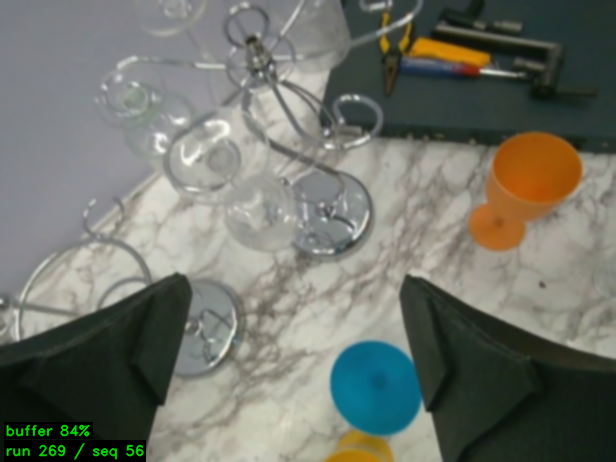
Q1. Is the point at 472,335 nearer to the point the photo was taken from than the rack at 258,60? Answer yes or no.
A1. yes

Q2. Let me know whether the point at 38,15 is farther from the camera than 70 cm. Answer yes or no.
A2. no

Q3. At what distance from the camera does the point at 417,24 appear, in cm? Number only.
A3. 62.6

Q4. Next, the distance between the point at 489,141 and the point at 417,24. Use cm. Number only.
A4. 23.7

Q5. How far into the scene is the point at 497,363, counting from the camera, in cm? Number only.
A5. 7.5

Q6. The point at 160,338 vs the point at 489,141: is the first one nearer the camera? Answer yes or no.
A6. yes

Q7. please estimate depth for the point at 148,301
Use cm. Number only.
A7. 11.4

